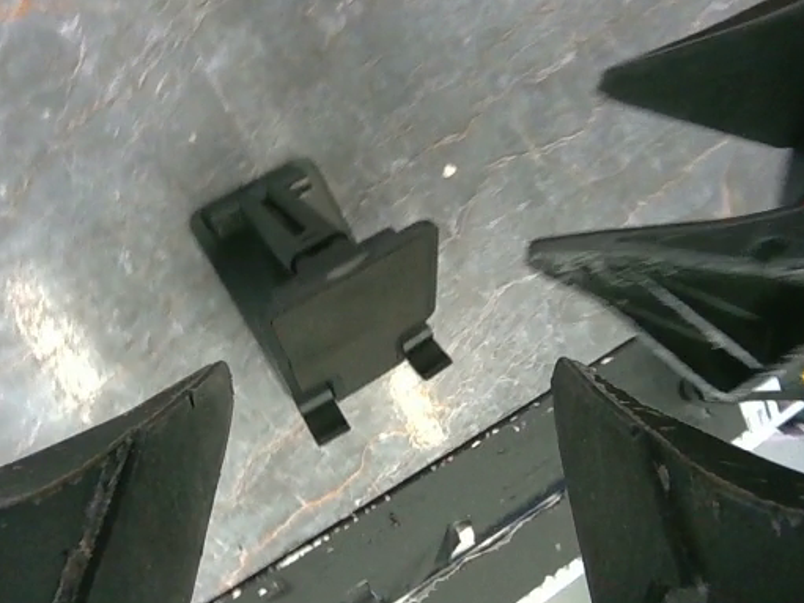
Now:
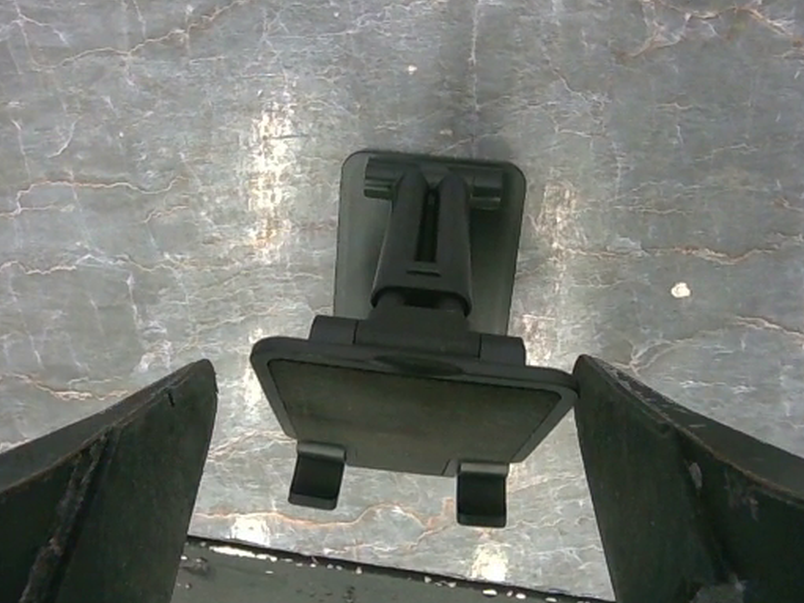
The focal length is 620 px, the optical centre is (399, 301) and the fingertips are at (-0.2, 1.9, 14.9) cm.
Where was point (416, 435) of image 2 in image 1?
[371, 328]
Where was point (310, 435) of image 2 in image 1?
[308, 386]
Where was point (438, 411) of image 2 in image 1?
[375, 294]
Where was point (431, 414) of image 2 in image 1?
[373, 300]
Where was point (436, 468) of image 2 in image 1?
[392, 357]
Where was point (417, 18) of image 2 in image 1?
[174, 103]
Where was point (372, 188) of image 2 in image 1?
[227, 224]
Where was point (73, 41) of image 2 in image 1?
out of view
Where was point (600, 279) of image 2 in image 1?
[400, 194]
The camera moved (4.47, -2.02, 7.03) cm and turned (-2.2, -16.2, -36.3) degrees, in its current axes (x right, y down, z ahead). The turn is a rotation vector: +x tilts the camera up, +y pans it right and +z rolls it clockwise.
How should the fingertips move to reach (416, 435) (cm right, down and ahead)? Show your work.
Match in image 1: (371, 328)
Lens distortion: small
Without the rotation = (371, 328) rotated by (2.2, 16.2, 36.3) degrees = (534, 339)
Parallax in x = 534 - 416 = 118 px
Pixels from centre = 534 - 399 = 135 px
Depth = (focal length · move right - pixels from centre · move ahead) / parallax = (620 · 4.47 - 135 · 7.03) / 118 = (2771.4 - 949.05) / 118 = 1822.35 / 118 = 15.4 cm
Right of the camera = (x - centre x) · depth / focal length = (416 - 399) · 15.4 / 620 = 0.4 cm
Down from the camera = (y - centre y) · depth / focal length = (435 - 301) · 15.4 / 620 = 3.3 cm
Offset = (right, down, depth) - fingertips = (0.4, 3.3, 15.4) - (-0.2, 1.9, 14.9) = (0.6, 1.4, 0.5) cm
Between the fingers? maybe
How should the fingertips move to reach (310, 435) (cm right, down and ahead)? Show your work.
Match in image 1: (308, 386)
Lens distortion: small
Without the rotation = (308, 386) rotated by (2.2, 16.2, 36.3) degrees = (448, 347)
Parallax in x = 448 - 310 = 138 px
Pixels from centre = 448 - 399 = 49 px
Depth = (focal length · move right - pixels from centre · move ahead) / parallax = (620 · 4.47 - 49 · 7.03) / 138 = (2771.4 - 344.47) / 138 = 2426.93 / 138 = 17.6 cm
Right of the camera = (x - centre x) · depth / focal length = (310 - 399) · 17.6 / 620 = -2.5 cm
Down from the camera = (y - centre y) · depth / focal length = (435 - 301) · 17.6 / 620 = 3.8 cm
Offset = (right, down, depth) - fingertips = (-2.5, 3.8, 17.6) - (-0.2, 1.9, 14.9) = (-2.3, 1.9, 2.7) cm
Between the fingers? no
